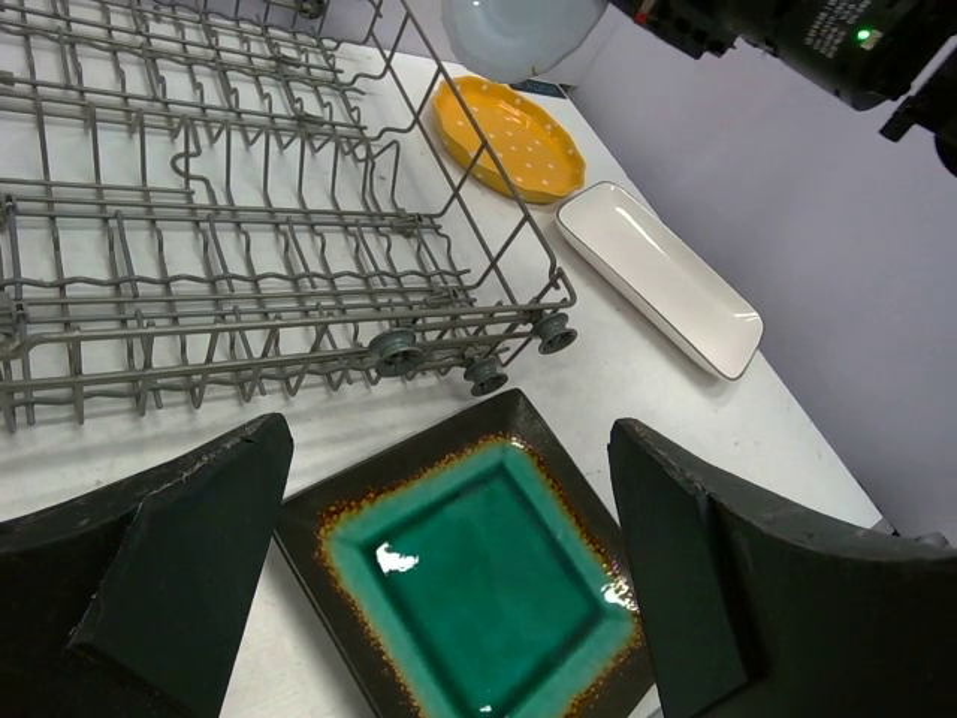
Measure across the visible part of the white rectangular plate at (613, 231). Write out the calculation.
Physical size ~ 26.7 cm
Edge pixels: (576, 197), (751, 360)
Apparent size = sqrt((751 - 576)**2 + (360 - 197)**2) = 239 px
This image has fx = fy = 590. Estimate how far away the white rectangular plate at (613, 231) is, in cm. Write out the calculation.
Depth = focal length * physical size / apparent size = 590 * 26.7 / 239 = 65.9 cm
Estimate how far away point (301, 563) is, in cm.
30.9
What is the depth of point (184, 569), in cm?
9.7
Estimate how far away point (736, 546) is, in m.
0.078
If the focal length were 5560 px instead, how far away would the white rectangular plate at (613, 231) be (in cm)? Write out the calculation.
Depth = focal length * physical size / apparent size = 5560 * 26.7 / 239 = 621.1 cm
